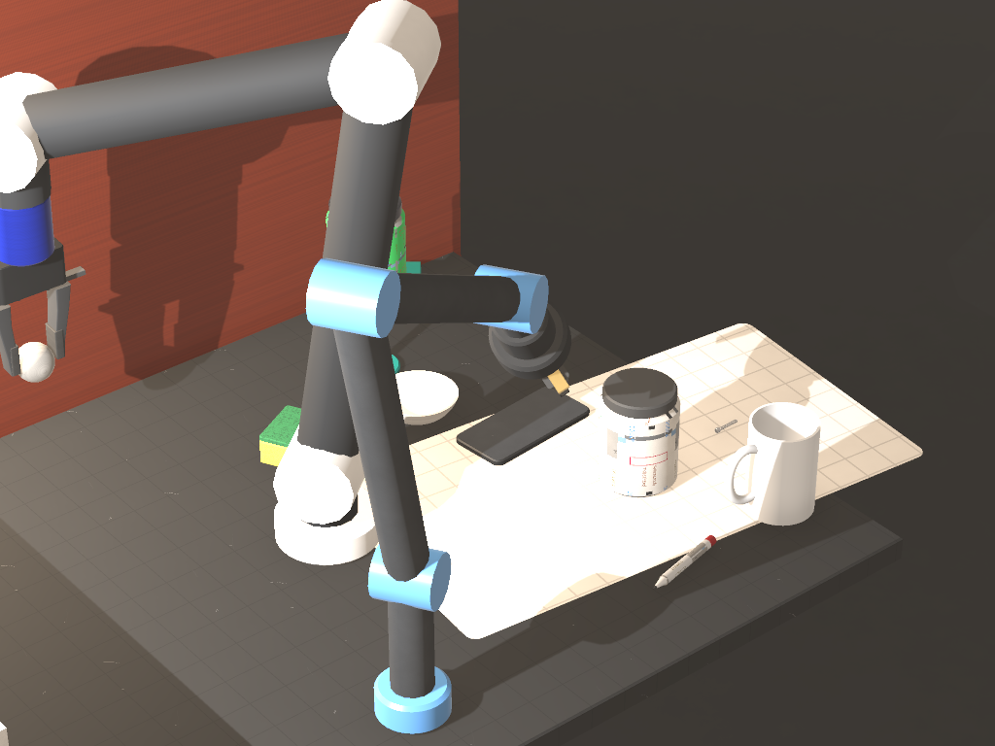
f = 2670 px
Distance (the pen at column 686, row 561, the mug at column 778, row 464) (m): 0.14
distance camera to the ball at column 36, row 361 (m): 2.79
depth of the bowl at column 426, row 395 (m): 3.06
